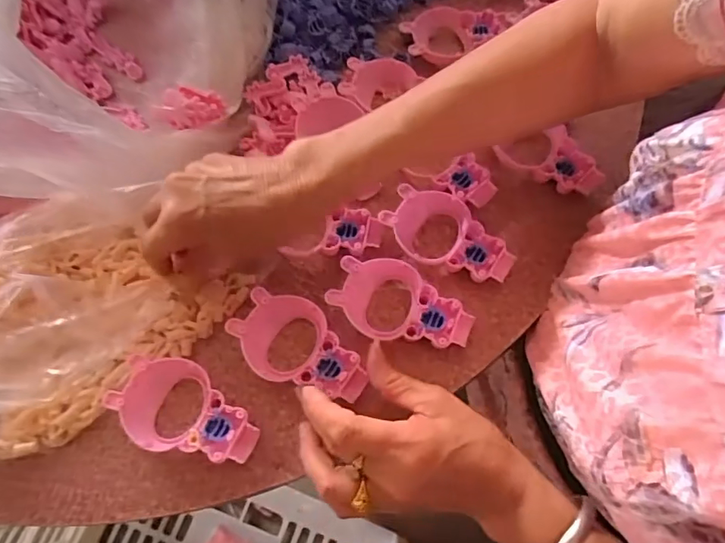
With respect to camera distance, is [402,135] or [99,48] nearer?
[402,135]

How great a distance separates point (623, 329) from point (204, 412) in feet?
0.88

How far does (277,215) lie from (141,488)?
20.7 centimetres

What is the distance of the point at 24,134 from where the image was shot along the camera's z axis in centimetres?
31.6

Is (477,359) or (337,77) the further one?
(337,77)

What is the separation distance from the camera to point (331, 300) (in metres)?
0.36

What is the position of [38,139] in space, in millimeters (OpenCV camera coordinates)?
(-210, -86, 320)

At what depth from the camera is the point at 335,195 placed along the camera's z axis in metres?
0.32

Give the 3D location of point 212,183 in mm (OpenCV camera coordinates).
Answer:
(-94, -55, 311)

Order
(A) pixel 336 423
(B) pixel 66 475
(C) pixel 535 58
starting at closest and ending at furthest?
1. (A) pixel 336 423
2. (C) pixel 535 58
3. (B) pixel 66 475

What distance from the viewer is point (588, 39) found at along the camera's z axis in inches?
11.85

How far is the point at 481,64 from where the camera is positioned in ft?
1.03

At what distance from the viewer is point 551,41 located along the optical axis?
307mm

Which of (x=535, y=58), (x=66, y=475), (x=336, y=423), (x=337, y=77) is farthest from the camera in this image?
(x=337, y=77)

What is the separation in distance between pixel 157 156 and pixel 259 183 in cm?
10.4

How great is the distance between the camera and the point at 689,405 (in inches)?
8.27

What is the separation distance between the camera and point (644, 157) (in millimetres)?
283

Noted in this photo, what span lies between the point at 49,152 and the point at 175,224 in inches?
4.27

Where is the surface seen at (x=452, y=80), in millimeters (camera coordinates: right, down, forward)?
(58, -123, 317)

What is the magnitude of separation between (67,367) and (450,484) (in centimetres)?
27.3

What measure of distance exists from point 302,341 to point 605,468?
21.2 cm

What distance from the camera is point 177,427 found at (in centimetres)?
34.9

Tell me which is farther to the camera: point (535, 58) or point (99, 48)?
point (99, 48)
